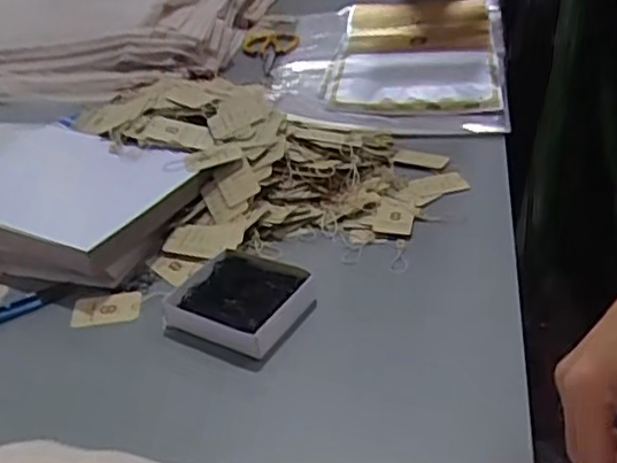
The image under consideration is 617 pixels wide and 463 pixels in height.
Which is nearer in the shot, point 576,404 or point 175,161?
point 576,404

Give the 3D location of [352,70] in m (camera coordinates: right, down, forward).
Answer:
(0.067, -0.248, 1.094)

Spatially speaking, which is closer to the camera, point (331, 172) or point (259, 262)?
point (259, 262)

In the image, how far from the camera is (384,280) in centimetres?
69.3

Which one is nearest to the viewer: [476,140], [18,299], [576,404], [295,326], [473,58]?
[576,404]

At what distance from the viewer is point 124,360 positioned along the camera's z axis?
601 millimetres

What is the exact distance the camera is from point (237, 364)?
600 mm

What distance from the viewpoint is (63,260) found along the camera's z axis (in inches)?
27.35

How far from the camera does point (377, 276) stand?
2.276ft

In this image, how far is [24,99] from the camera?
115.3 centimetres

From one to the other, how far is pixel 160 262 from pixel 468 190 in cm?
35.1

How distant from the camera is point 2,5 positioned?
121.6cm

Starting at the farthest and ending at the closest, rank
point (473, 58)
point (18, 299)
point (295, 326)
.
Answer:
1. point (473, 58)
2. point (18, 299)
3. point (295, 326)

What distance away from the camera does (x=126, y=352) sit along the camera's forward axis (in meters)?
0.610

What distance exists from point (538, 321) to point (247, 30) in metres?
0.736

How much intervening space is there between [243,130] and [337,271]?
0.229 metres

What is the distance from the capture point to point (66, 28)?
47.05 inches

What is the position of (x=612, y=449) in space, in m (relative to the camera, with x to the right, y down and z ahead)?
(0.175, 0.125, 0.411)

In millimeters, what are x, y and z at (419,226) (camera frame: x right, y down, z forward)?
(116, -5, 740)

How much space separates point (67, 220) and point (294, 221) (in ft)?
1.134

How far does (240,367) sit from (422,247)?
23.0cm

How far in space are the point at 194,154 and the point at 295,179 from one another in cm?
12.2

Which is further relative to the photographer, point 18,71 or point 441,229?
point 18,71
